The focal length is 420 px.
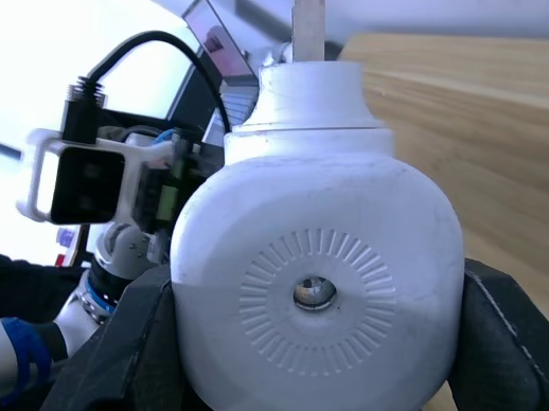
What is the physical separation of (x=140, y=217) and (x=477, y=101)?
306 mm

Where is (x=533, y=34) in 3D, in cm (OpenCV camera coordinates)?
(23.2, -15.3, 37.4)

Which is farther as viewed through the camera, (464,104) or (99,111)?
(464,104)

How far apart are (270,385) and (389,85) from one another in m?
0.472

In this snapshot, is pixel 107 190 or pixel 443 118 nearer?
pixel 107 190

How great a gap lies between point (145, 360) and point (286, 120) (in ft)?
0.164

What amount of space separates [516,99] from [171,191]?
0.285 meters

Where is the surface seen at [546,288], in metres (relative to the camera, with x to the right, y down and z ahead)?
(0.174, 0.054, 0.262)

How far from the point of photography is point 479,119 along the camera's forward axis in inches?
14.09

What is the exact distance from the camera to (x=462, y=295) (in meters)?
0.080

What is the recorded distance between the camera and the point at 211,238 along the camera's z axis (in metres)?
0.075

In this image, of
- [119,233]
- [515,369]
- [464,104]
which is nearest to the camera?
[515,369]

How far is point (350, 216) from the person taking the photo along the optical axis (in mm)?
74

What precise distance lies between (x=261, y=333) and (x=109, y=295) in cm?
28.8

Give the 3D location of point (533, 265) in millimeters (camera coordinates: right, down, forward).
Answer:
(173, 40, 273)

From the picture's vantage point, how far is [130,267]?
32.2cm

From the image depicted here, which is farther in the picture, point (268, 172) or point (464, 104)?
point (464, 104)

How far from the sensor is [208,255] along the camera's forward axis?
75 mm

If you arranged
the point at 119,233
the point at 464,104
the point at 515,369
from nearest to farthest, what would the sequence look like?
1. the point at 515,369
2. the point at 119,233
3. the point at 464,104

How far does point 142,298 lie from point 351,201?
42 mm

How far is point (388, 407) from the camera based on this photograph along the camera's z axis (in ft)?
0.262

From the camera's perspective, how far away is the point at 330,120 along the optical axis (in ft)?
0.267

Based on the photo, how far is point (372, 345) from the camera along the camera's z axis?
7.8 centimetres
